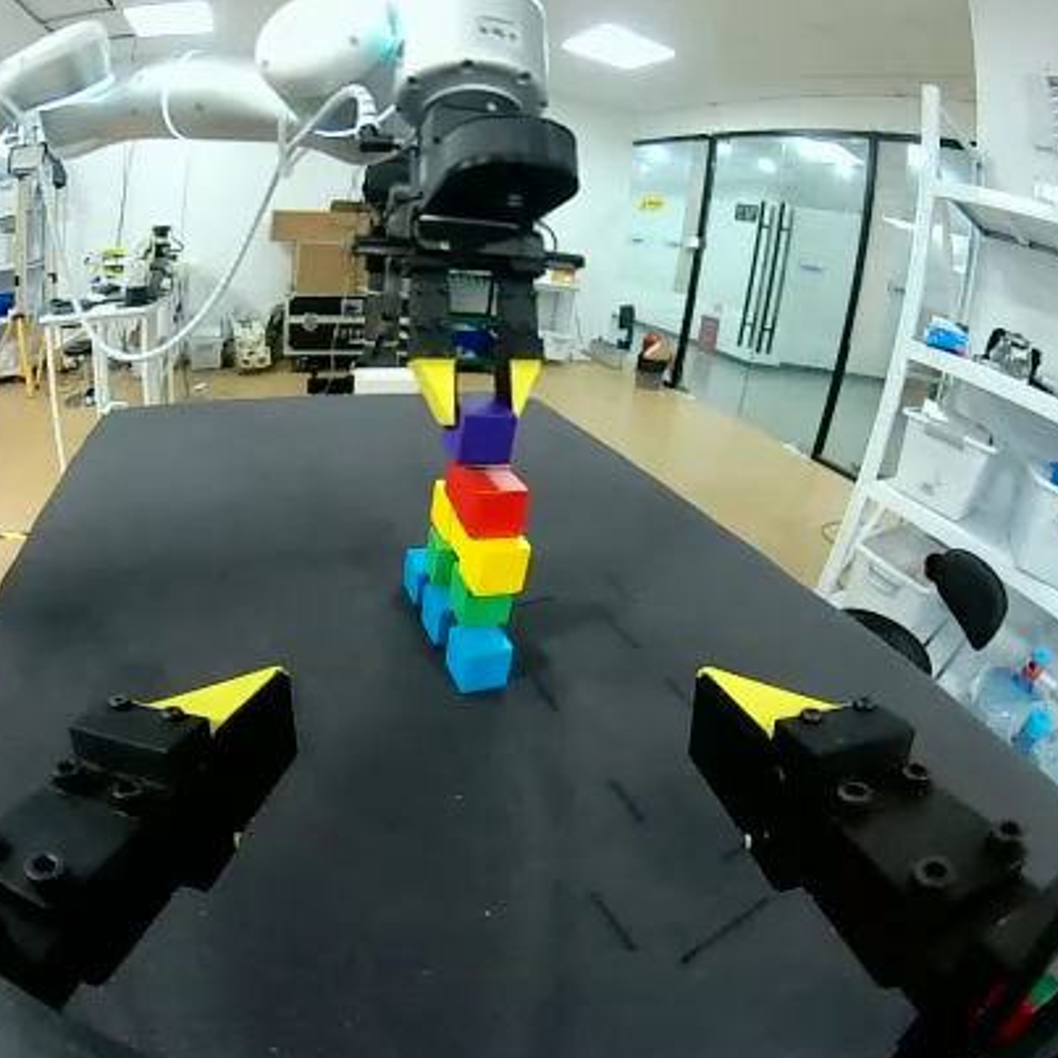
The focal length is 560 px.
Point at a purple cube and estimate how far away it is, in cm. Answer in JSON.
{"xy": [481, 442], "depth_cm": 29.7}
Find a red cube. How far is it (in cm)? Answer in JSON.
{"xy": [486, 494], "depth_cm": 29.6}
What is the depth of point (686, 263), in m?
4.35
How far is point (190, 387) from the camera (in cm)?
321.2
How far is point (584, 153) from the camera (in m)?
4.39
